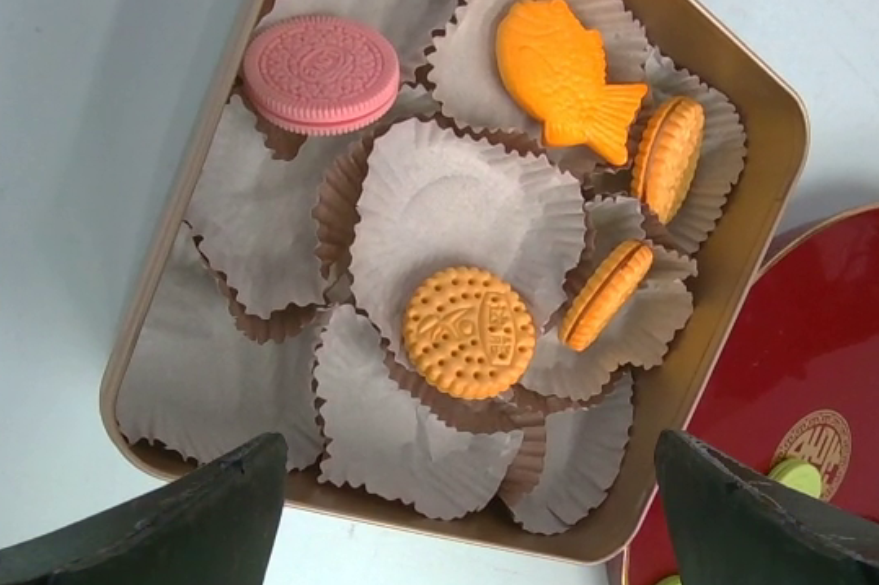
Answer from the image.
The red plate at 853,369 is the target; the vertical direction the pink cookie at 320,75 needs to travel in the image is down.
Direction to move the gripper sideways, toward the pink cookie at 320,75: left.
With the pale paper cup at 201,390 and the round orange biscuit at 468,333 compared, the object at the greater distance from the fingertips is the pale paper cup.
